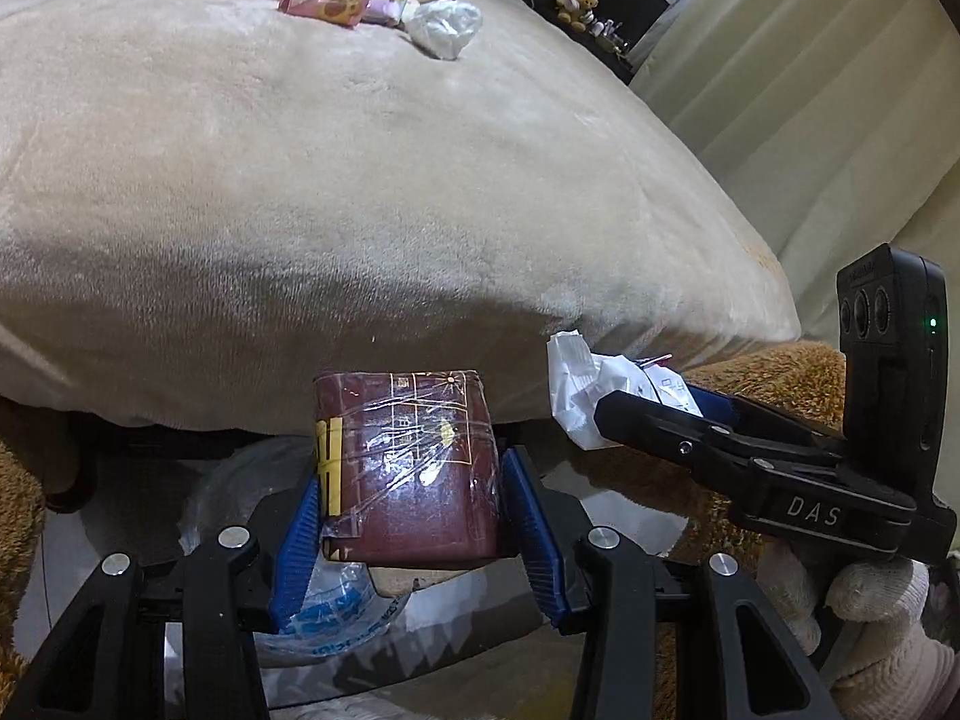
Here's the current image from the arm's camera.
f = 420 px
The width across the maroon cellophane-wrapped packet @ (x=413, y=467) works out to 4.7 centimetres.
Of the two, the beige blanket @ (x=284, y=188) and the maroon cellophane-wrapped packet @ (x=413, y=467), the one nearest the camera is the maroon cellophane-wrapped packet.
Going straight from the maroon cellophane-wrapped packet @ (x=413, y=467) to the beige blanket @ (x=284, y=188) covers 12.8 centimetres.
